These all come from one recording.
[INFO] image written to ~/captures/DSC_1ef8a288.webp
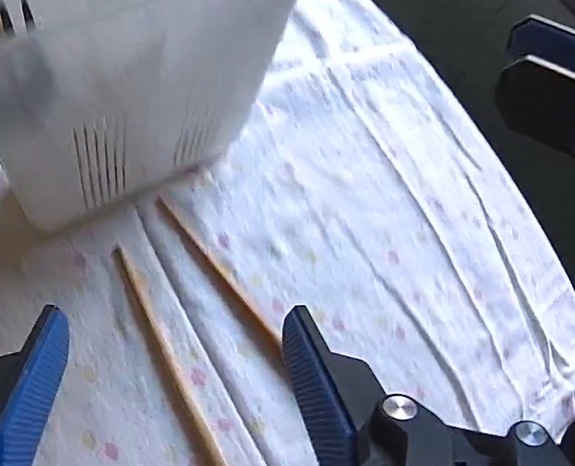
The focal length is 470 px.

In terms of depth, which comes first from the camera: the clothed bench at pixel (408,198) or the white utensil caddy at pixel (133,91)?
the white utensil caddy
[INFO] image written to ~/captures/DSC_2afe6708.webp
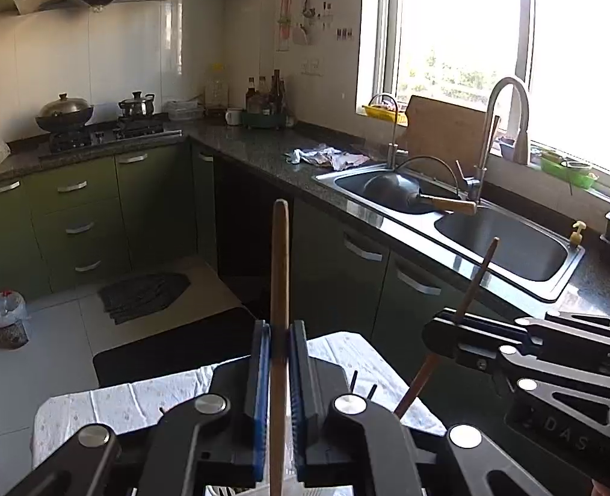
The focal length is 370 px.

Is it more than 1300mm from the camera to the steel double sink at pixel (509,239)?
no
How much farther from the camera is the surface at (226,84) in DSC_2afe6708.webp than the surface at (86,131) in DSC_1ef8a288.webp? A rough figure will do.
2032mm
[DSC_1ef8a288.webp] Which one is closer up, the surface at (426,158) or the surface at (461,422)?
the surface at (461,422)
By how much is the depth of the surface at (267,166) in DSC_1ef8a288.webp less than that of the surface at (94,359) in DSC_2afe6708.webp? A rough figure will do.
1096mm
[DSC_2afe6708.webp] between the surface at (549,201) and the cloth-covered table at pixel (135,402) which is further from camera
the surface at (549,201)
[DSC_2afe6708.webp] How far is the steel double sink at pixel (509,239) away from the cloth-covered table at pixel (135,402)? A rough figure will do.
~1059mm
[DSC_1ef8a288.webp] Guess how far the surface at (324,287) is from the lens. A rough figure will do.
~280mm
